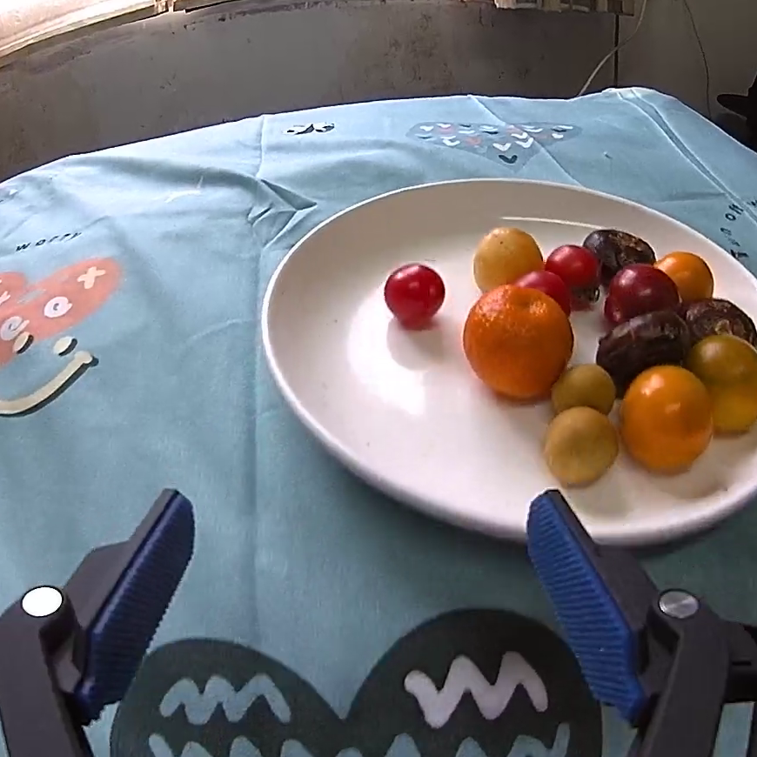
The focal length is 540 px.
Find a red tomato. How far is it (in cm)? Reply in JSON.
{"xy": [413, 294], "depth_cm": 24.7}
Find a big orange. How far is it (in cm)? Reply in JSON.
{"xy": [518, 342], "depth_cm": 19.7}
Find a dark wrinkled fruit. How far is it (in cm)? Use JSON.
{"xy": [644, 351], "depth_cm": 18.5}
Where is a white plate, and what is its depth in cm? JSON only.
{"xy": [359, 411], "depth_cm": 21.1}
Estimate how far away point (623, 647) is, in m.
0.07
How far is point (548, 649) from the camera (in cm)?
14.0
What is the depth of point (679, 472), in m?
0.18
